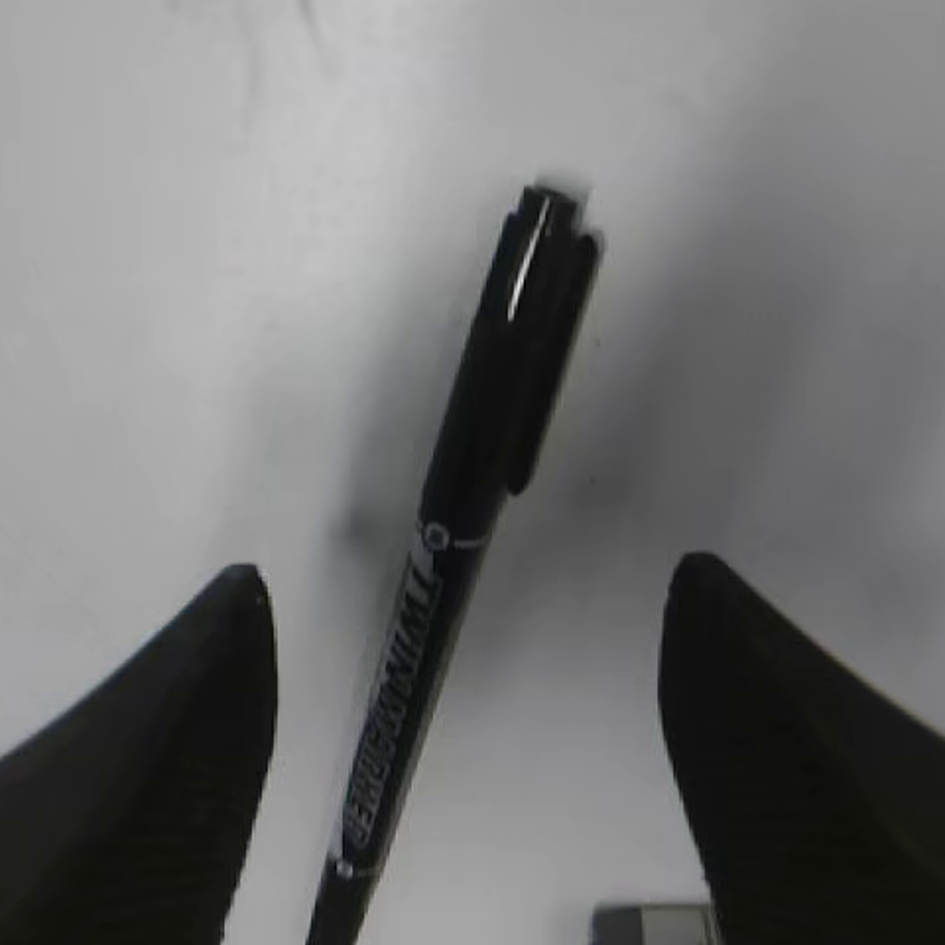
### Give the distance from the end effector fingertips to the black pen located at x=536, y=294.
about 0.045 m

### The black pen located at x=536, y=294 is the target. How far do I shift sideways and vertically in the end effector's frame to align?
0.009 m right, 0.038 m up

